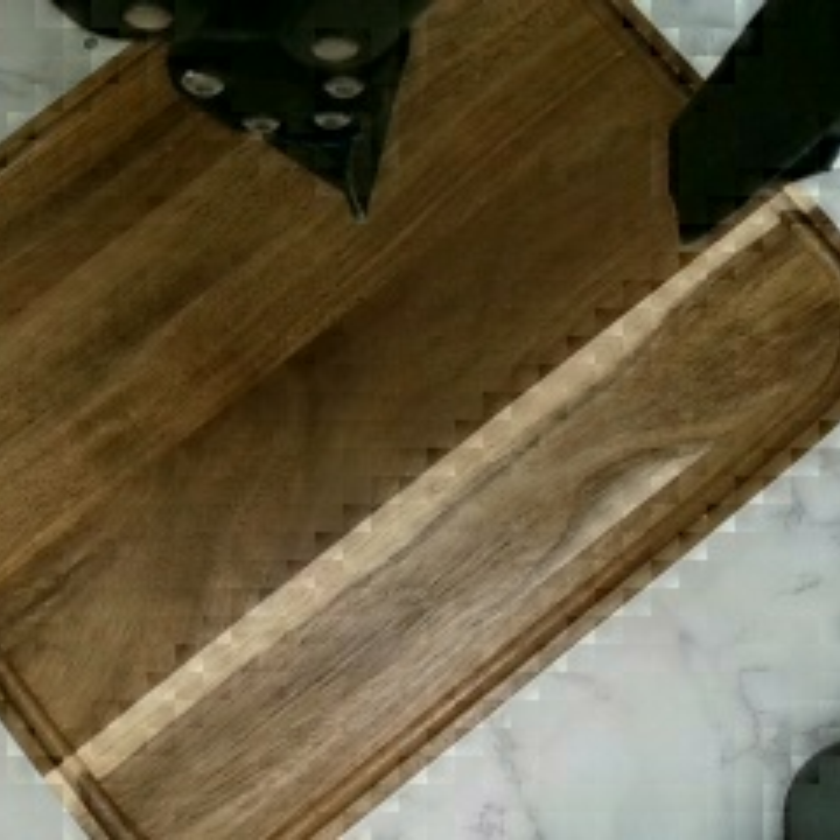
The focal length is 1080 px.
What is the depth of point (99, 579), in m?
0.44
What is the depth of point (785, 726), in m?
0.44
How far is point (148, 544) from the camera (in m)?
0.44
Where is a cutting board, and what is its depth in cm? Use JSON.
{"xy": [267, 460], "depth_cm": 44.9}
